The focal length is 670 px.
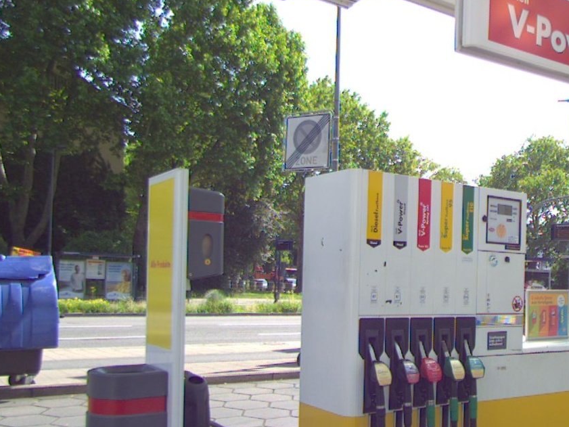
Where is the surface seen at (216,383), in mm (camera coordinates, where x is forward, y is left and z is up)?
(8453, 843, -2057)

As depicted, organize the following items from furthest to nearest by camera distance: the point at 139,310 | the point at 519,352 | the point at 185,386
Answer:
the point at 185,386 → the point at 519,352 → the point at 139,310

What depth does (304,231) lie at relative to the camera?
140 inches

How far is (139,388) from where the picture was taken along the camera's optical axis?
793 cm

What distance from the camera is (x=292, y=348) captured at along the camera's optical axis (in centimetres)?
355

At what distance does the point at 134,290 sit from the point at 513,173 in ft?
250

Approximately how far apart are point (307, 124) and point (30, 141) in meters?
32.2

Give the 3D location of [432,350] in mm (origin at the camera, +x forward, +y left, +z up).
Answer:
(3437, -790, -701)

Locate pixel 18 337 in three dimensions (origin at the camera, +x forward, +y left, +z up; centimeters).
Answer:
(777, 288, -133)

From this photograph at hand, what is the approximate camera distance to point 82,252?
130 ft

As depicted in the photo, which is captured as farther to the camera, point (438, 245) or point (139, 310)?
point (438, 245)

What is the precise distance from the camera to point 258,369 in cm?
917

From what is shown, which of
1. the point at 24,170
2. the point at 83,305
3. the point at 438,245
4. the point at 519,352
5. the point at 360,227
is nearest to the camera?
the point at 360,227

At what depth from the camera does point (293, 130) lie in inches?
505

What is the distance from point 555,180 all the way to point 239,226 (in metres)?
40.8

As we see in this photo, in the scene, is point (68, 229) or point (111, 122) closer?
point (111, 122)

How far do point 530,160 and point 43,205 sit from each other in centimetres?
5543

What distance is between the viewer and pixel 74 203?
46684mm

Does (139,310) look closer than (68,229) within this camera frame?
Yes

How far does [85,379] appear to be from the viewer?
8.07m

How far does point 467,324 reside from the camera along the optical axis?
11.8 feet

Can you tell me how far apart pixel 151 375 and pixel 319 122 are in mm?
5871

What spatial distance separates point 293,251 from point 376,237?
0.45 metres
